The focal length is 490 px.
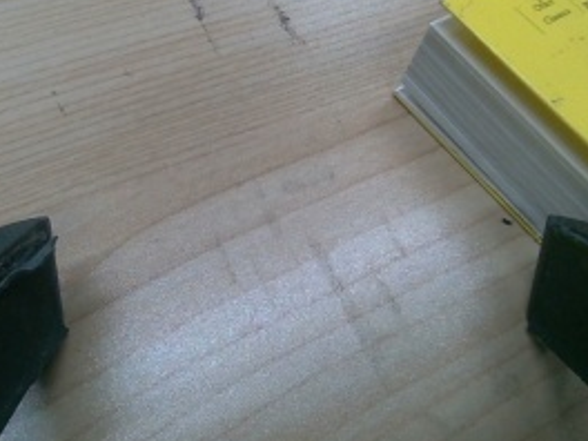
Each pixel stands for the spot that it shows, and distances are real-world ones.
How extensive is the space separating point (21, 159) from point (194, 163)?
42 millimetres

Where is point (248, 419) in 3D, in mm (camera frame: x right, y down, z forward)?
(-9, 37, 90)

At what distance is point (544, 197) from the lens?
10.4 cm

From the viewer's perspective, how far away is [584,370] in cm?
8.2

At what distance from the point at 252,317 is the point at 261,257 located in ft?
0.043

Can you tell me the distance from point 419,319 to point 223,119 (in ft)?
0.210

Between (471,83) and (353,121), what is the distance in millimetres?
28

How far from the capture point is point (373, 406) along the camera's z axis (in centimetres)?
9.4

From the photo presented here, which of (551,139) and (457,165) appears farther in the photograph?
(457,165)

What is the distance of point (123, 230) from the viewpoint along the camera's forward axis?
0.339 feet

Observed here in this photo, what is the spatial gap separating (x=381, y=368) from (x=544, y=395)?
31mm

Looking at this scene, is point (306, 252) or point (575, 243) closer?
point (575, 243)

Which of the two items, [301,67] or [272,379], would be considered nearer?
[272,379]

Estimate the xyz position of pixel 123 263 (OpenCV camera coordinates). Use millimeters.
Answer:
(-36, 9, 100)

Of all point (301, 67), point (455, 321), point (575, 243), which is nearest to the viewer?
point (575, 243)

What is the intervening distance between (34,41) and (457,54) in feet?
0.352

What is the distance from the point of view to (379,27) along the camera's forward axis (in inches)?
5.31

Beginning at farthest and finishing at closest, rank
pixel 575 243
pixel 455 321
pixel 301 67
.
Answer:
1. pixel 301 67
2. pixel 455 321
3. pixel 575 243

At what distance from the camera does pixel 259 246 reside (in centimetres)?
10.5

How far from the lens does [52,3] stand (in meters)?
0.130

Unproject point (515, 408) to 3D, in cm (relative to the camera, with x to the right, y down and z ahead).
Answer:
(4.1, 3.5, 9.6)

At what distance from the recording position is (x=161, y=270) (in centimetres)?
10.0

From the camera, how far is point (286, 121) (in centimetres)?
11.9
